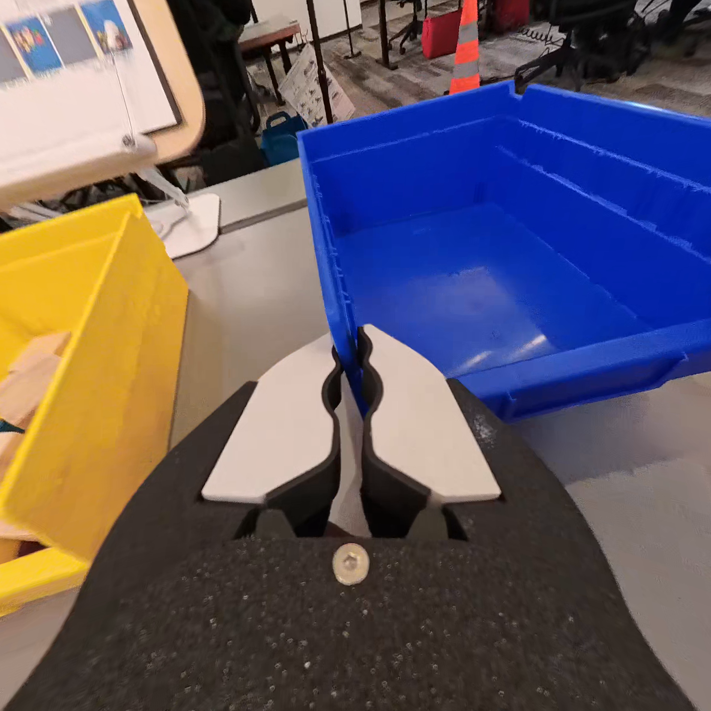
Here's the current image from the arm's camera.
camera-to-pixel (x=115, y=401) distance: 19 cm
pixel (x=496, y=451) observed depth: 7 cm
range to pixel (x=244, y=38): 153 cm
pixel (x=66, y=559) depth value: 15 cm
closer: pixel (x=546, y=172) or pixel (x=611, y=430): pixel (x=611, y=430)
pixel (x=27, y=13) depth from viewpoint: 26 cm
